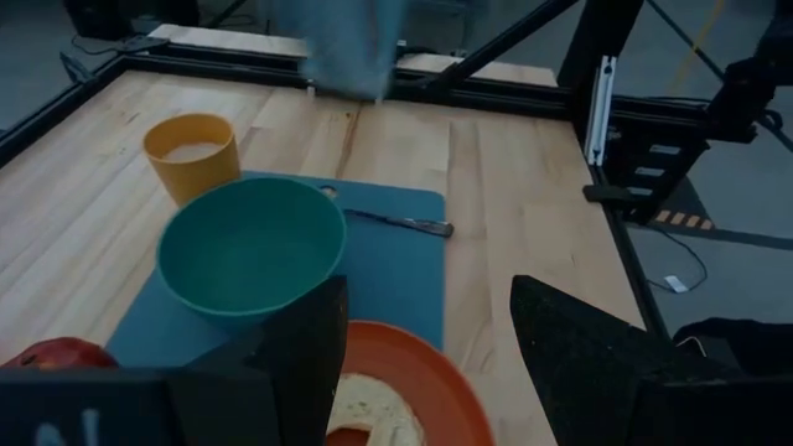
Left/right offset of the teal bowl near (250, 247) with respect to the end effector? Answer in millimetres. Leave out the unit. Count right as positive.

-156

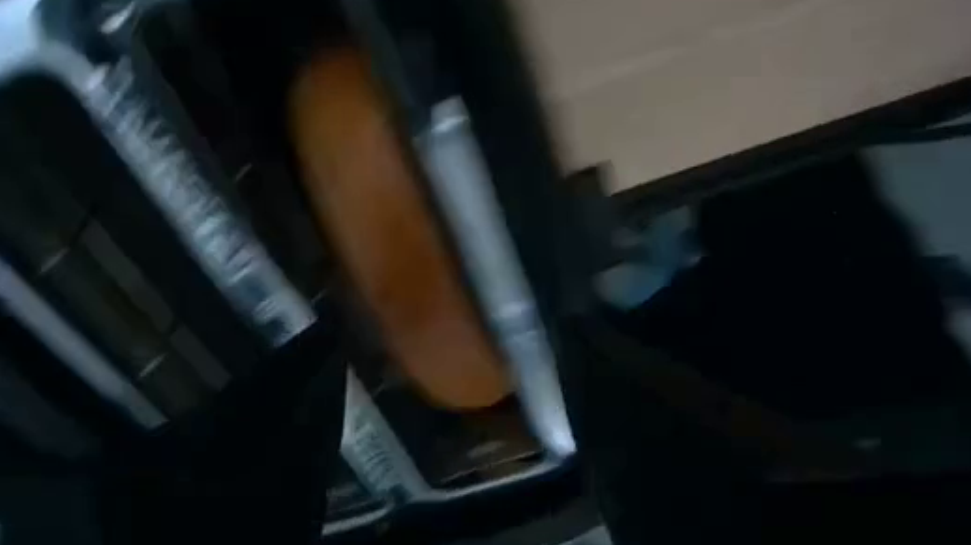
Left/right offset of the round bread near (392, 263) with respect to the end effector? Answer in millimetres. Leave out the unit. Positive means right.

-13

